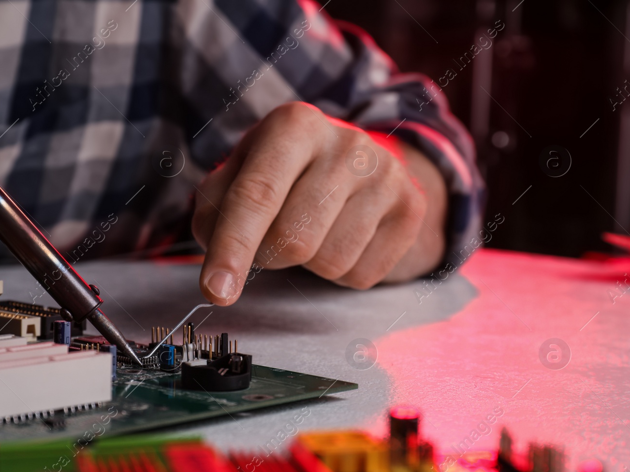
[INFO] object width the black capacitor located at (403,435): 0.6 centimetres
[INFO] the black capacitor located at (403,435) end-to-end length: 1.3 centimetres
